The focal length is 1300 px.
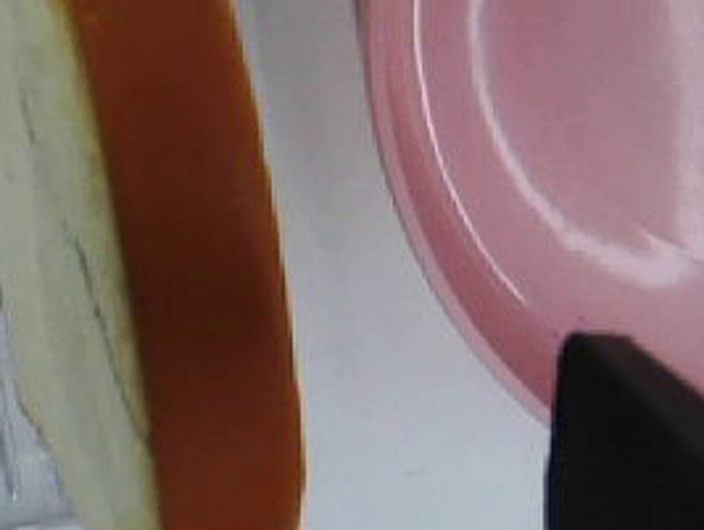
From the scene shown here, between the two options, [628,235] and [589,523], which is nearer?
[589,523]

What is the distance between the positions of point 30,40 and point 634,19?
0.514 feet

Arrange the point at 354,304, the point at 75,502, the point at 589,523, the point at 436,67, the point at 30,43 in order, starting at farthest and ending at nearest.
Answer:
1. the point at 354,304
2. the point at 436,67
3. the point at 75,502
4. the point at 30,43
5. the point at 589,523

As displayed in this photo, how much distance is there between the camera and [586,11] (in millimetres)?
277

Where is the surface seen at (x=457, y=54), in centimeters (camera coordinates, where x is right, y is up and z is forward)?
(2.2, 4.4, 27.1)

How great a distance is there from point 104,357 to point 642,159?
6.43 inches

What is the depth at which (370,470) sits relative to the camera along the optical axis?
30.1 cm

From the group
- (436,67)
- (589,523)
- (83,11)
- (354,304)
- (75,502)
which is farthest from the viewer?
(354,304)

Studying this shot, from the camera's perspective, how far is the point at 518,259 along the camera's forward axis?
286 mm

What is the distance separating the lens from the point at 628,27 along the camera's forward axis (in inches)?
11.02

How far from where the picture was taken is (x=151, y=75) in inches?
5.39

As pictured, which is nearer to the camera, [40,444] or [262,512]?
[262,512]

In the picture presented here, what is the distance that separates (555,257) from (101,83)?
0.169 meters

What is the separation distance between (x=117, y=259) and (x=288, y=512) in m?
0.039

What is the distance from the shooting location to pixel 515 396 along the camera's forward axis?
0.275m

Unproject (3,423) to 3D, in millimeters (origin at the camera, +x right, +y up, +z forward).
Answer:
(-75, -34, 281)

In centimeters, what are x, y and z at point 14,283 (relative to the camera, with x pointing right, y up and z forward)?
(-6.4, -0.4, 24.6)

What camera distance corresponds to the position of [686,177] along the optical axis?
0.957 ft

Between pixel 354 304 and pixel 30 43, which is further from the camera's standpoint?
pixel 354 304

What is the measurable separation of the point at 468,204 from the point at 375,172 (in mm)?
21

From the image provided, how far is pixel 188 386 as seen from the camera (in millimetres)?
142

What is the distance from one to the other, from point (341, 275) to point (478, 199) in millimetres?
34

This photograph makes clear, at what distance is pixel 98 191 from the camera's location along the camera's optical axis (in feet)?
0.458
